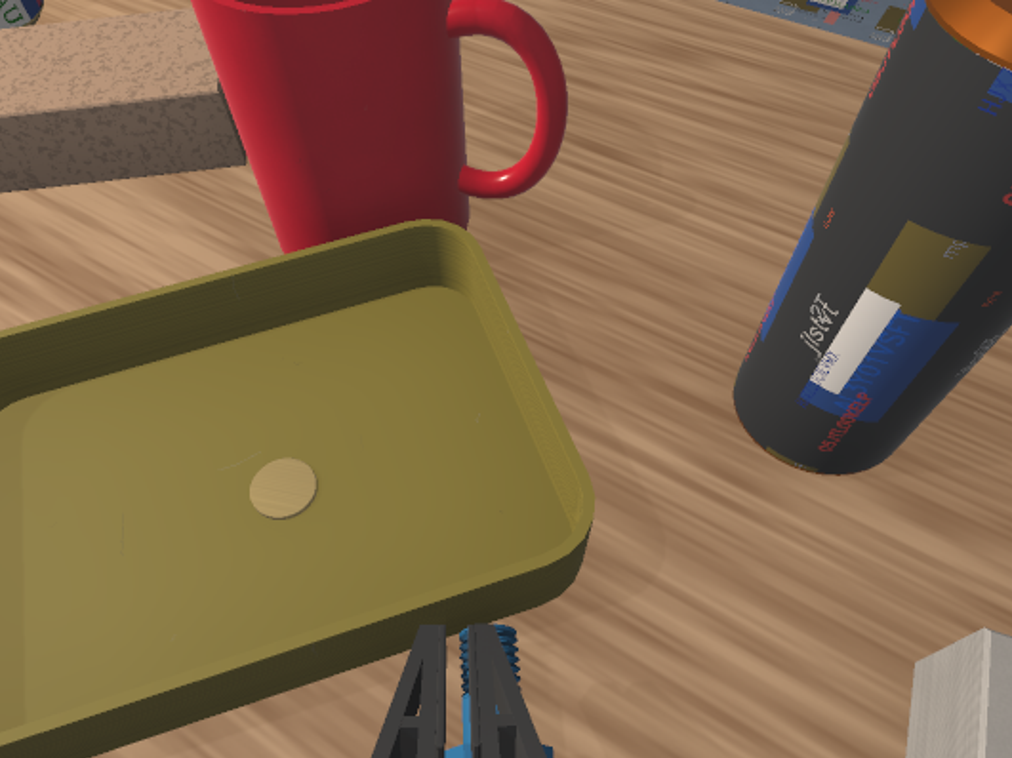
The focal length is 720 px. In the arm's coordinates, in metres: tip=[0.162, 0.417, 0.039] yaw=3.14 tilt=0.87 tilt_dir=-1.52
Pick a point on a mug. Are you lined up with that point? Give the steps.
Mug: pixel (370, 107)
Where the gripper would land, going straight down: (468, 693)
Error right in the image ≈ -0.022 m
Error up in the image ≈ 0.153 m
Image right, in the arm's axes = (cos(yaw), sin(yaw)) = (cos(3.14), sin(3.14)) = (-1.000, 0.002)
Image up, in the arm's axes = (-sin(yaw), cos(yaw)) = (-0.002, -1.000)
Move = error right · image right + error up · image up = -0.022 · (-1.000, 0.002) + 0.153 · (-0.002, -1.000) = (0.022, -0.153) m
Target = tip + move = (0.162, 0.417) + (0.022, -0.153) = (0.184, 0.264) m
Distance to move = √(0.022² + (-0.153)²) = 0.155 m
Lined up (within 0.02 m)? 0.155 ≥ 0.02, so no
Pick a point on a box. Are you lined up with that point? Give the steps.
Box: pixel (80, 103)
Where the gripper would land, going straight down: (468, 693)
Error right in the image ≈ -0.147 m
Error up in the image ≈ 0.222 m
Image right, in the arm's axes = (cos(yaw), sin(yaw)) = (cos(3.14), sin(3.14)) = (-1.000, 0.002)
Image up, in the arm's axes = (-sin(yaw), cos(yaw)) = (-0.002, -1.000)
Move = error right · image right + error up · image up = -0.147 · (-1.000, 0.002) + 0.222 · (-0.002, -1.000) = (0.147, -0.222) m
Target = tip + move = (0.162, 0.417) + (0.147, -0.222) = (0.309, 0.195) m
Distance to move = √(0.147² + (-0.222)²) = 0.266 m
Lined up (within 0.02 m)? 0.266 ≥ 0.02, so no
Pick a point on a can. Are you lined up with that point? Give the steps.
Can: pixel (921, 235)
Where the gripper would land, going straight down: (468, 693)
Error right in the image ≈ 0.097 m
Error up in the image ≈ 0.067 m
Image right, in the arm's axes = (cos(yaw), sin(yaw)) = (cos(3.14), sin(3.14)) = (-1.000, 0.002)
Image up, in the arm's axes = (-sin(yaw), cos(yaw)) = (-0.002, -1.000)
Move = error right · image right + error up · image up = 0.097 · (-1.000, 0.002) + 0.067 · (-0.002, -1.000) = (-0.097, -0.067) m
Target = tip + move = (0.162, 0.417) + (-0.097, -0.067) = (0.065, 0.350) m
Distance to move = √((-0.097)² + (-0.067)²) = 0.118 m
Lined up (within 0.02 m)? 0.118 ≥ 0.02, so no
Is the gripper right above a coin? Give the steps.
Coin: pixel (283, 488)
Where the gripper would land, going straight down: (468, 693)
Error right in the image ≈ -0.057 m
Error up in the image ≈ 0.063 m
Image right, in the arm's axes = (cos(yaw), sin(yaw)) = (cos(3.14), sin(3.14)) = (-1.000, 0.002)
Image up, in the arm's axes = (-sin(yaw), cos(yaw)) = (-0.002, -1.000)
Move = error right · image right + error up · image up = -0.057 · (-1.000, 0.002) + 0.063 · (-0.002, -1.000) = (0.057, -0.063) m
Target = tip + move = (0.162, 0.417) + (0.057, -0.063) = (0.219, 0.354) m
Distance to move = √(0.057² + (-0.063)²) = 0.085 m
Lined up (within 0.02 m)? 0.085 ≥ 0.02, so no
